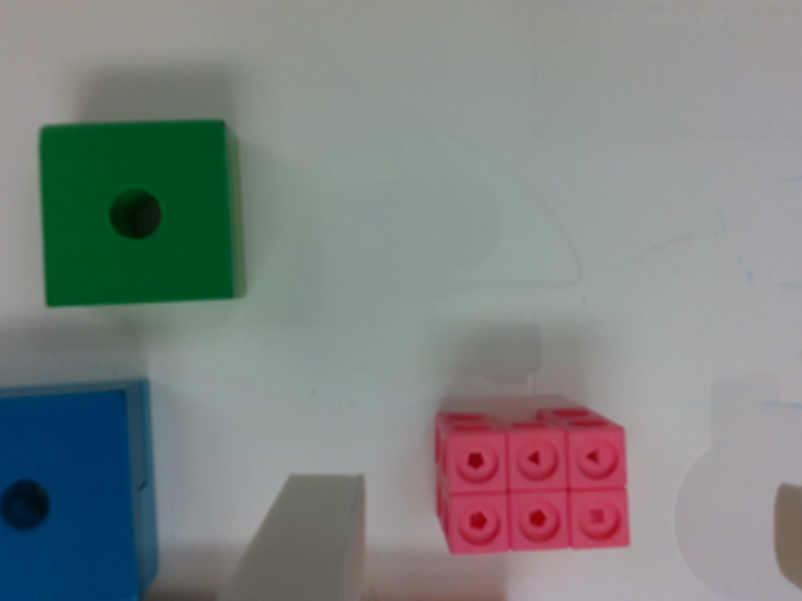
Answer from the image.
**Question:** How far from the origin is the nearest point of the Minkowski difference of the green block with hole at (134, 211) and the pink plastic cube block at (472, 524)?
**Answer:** ~9.4 cm

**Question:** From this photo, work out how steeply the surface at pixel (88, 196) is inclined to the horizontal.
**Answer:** ~1°

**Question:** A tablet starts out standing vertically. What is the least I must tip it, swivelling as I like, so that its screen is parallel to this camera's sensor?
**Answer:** ~87°

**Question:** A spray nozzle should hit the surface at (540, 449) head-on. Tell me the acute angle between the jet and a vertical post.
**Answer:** ~9°

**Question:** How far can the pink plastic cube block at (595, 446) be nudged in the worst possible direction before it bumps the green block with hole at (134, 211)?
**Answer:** ~11.7 cm

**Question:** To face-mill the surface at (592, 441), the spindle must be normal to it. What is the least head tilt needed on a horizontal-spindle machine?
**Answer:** ~82°

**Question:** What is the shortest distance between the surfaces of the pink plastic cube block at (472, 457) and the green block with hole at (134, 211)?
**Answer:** ~8.1 cm

